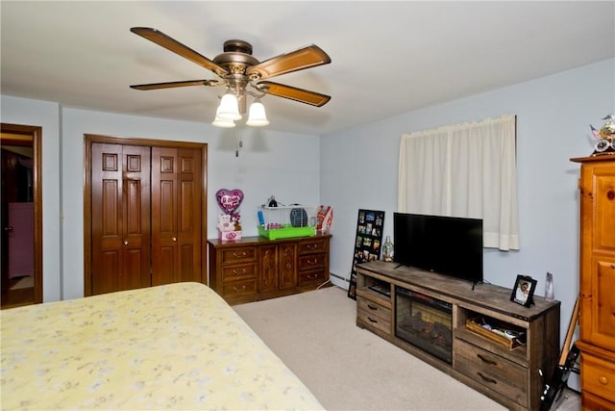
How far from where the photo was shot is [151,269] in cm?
408

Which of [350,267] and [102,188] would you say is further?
[350,267]

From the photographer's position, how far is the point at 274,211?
16.2 ft

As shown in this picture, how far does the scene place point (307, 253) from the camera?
4.62 metres

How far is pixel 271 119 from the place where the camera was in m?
4.07

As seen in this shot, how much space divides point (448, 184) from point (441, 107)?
84 centimetres

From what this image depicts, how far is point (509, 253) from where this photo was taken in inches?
108

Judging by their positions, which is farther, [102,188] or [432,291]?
[102,188]

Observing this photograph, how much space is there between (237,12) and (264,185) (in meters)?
3.29

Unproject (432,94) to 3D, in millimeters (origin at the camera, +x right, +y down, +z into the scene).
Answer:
(1202, -1059, 2996)

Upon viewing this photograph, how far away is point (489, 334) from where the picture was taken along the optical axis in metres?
2.27

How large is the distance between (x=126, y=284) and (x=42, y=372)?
290cm

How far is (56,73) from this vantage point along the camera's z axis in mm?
2508

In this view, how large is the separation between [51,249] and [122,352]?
8.68 feet

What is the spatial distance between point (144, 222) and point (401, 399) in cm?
350

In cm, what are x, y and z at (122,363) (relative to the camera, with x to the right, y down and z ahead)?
(-83, 71, 141)

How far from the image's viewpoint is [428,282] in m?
2.78

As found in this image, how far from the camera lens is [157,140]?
4.04 meters

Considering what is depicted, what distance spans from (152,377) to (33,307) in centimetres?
140

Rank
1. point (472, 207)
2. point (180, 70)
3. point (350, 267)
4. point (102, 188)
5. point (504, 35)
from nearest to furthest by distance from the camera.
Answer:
1. point (504, 35)
2. point (180, 70)
3. point (472, 207)
4. point (102, 188)
5. point (350, 267)

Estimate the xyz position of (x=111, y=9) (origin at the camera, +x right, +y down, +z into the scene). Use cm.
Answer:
(-101, -101, 161)

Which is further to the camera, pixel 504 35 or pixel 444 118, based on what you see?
pixel 444 118

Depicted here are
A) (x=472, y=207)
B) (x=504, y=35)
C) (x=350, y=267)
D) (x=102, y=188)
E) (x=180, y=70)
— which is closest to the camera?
(x=504, y=35)
